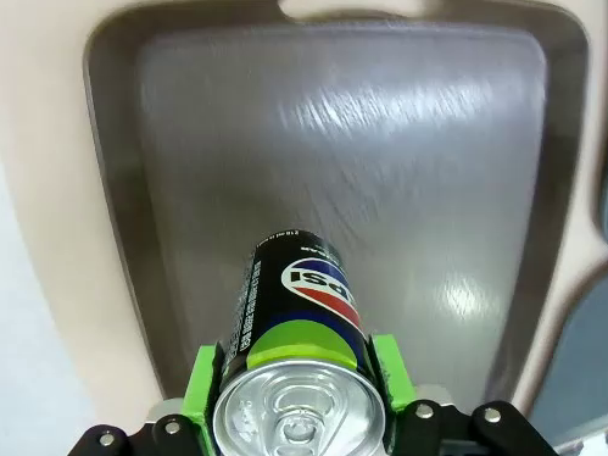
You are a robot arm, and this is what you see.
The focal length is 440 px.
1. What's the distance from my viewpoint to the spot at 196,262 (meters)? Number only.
0.275
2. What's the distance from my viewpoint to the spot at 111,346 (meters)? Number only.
0.303
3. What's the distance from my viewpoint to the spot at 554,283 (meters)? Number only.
0.318
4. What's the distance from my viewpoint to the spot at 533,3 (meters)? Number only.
0.198
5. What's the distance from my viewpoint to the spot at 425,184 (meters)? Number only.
0.266
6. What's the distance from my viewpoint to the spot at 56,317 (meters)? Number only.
0.287
